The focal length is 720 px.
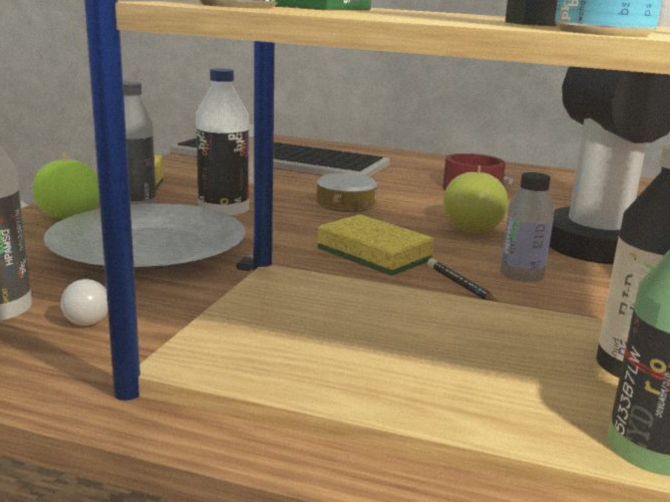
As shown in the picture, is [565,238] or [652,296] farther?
[565,238]

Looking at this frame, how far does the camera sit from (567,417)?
1.613 feet

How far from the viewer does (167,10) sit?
0.423 meters

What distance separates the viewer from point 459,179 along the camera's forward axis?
89.1 centimetres

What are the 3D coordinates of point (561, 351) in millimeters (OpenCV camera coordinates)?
(187, 83, 584)

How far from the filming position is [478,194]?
2.852ft

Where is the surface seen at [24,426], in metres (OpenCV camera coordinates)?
(-0.208, 0.118, 0.488)

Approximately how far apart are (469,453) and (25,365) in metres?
0.345

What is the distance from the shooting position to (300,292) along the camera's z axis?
67.6 centimetres

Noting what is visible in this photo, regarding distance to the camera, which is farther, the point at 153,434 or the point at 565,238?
the point at 565,238

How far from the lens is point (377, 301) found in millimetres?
664

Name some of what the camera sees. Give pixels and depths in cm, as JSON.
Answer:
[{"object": "pencil", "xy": [461, 280], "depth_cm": 74.2}, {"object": "bottle", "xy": [222, 146], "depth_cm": 90.3}, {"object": "sponge", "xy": [375, 244], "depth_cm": 77.4}]

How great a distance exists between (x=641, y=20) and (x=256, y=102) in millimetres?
391

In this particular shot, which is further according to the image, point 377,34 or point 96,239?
point 96,239

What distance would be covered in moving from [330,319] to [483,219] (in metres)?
0.328

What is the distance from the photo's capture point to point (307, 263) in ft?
2.587

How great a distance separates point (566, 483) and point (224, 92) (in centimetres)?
63.7

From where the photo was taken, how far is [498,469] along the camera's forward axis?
1.482 feet
